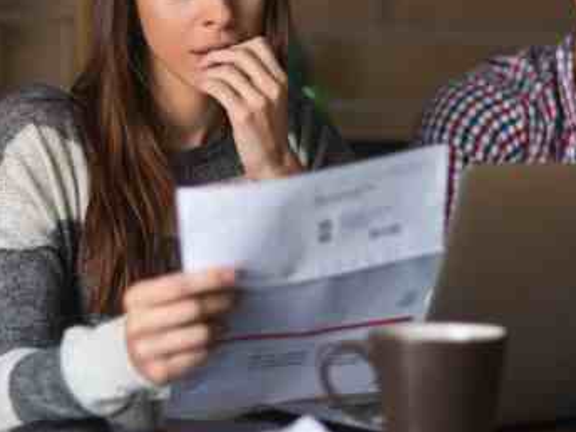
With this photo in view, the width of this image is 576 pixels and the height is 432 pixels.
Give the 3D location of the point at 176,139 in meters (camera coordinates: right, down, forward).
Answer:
(-0.12, -0.08, 1.72)

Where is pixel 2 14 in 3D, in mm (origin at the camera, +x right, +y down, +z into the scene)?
(-517, -365, 2820)

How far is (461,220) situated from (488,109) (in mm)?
1059

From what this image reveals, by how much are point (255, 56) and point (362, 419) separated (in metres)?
0.49

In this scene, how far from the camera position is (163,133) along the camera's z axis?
1.70 m

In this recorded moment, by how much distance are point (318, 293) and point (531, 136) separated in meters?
1.09

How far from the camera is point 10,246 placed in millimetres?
1465

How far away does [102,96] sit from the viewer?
1634 millimetres

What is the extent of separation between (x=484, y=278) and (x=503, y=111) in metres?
1.03

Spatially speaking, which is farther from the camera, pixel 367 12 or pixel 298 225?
pixel 367 12

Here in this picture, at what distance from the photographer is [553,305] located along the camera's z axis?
3.78 ft

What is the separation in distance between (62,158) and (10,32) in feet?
4.32

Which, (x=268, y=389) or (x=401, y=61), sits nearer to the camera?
(x=268, y=389)

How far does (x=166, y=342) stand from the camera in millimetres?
1044

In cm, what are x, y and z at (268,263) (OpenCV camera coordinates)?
(-1, 3, 103)

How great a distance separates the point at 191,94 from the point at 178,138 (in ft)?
0.17

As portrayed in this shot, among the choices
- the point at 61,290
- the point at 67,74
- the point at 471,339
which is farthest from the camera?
the point at 67,74

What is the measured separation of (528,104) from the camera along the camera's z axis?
6.99 feet

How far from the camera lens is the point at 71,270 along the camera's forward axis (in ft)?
5.09

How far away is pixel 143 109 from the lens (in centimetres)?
169

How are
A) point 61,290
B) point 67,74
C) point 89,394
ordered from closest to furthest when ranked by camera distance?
point 89,394, point 61,290, point 67,74

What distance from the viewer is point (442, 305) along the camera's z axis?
1.10 meters

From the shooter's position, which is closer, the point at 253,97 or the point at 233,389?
the point at 233,389
